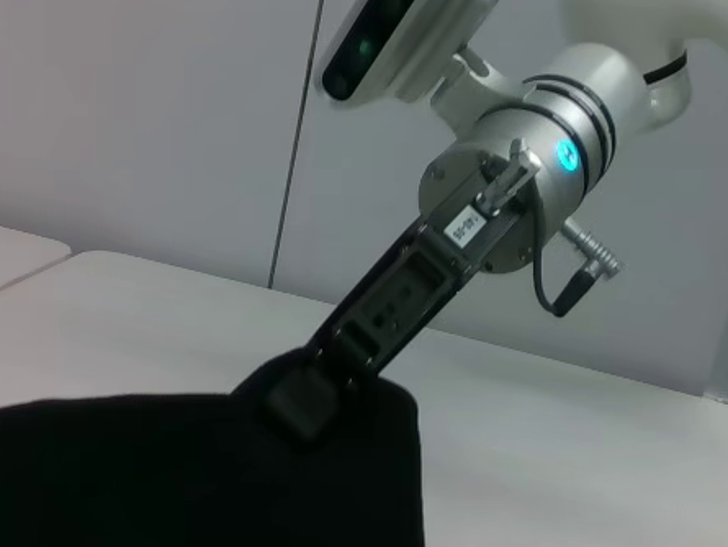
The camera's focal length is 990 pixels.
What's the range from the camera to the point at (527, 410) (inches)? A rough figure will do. 28 in.
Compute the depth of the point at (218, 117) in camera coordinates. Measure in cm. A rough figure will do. 84 cm.
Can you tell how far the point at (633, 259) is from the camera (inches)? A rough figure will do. 32 in.
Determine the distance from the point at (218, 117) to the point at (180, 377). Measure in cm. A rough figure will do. 27 cm.
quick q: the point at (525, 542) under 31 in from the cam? Yes.
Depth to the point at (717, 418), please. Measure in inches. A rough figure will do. 30 in.
